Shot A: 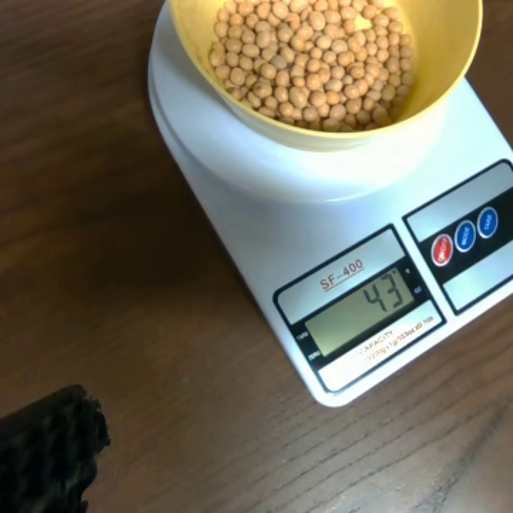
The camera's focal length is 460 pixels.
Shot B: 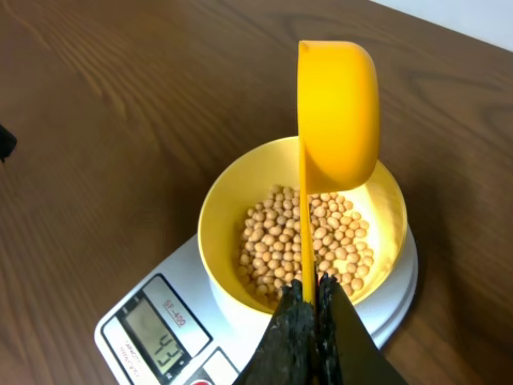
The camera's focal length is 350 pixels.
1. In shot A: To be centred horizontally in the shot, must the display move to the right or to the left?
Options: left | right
left
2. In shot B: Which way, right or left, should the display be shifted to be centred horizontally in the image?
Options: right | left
right
